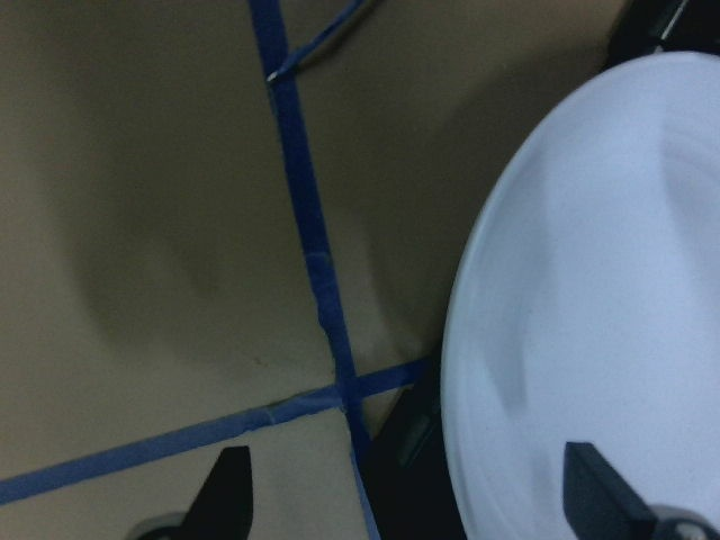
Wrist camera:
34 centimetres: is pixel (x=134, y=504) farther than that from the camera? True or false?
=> False.
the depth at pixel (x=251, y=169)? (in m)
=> 0.181 metres.
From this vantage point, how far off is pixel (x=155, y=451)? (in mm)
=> 199 millimetres.
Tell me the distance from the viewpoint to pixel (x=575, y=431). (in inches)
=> 8.0 inches.
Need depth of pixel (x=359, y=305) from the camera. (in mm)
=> 202 millimetres.
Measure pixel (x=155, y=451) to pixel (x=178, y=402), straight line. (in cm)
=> 2.2 centimetres.
